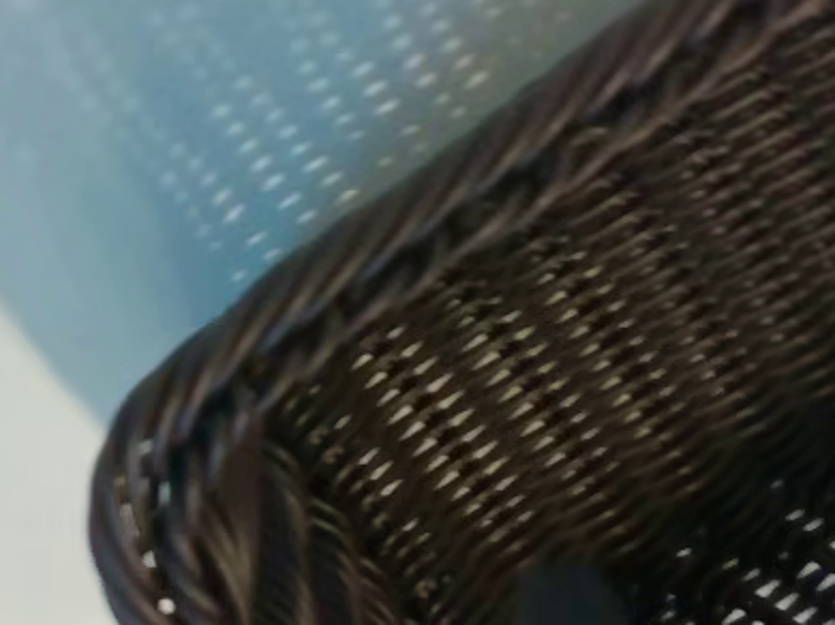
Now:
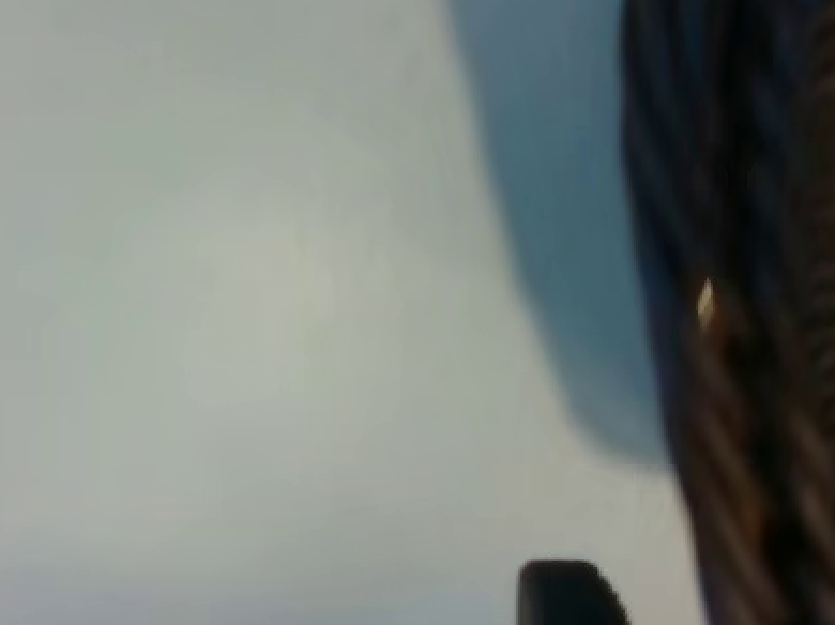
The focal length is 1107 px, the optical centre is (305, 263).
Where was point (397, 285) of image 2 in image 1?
hidden
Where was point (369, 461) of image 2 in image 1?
out of view
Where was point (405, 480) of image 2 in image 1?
out of view
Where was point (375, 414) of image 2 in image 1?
out of view
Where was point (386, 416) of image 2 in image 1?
out of view
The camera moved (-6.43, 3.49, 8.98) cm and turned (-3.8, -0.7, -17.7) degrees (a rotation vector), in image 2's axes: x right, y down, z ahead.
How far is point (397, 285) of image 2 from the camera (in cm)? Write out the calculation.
Match in image 1: hidden, so can't triangulate
Depth by eye ~ 18.6 cm
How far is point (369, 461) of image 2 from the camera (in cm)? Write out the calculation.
Match in image 1: out of view, so can't triangulate
Depth by eye ~ 19.8 cm
